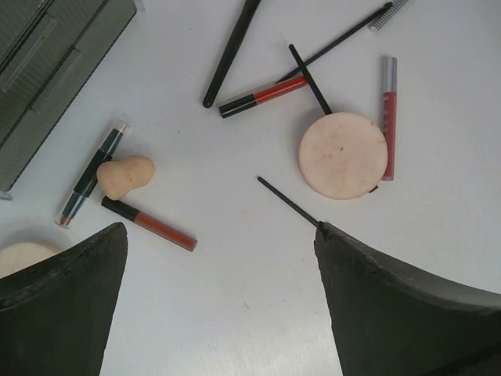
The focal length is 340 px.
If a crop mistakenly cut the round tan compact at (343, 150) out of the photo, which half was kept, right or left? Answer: left
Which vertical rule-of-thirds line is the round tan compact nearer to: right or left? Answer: right
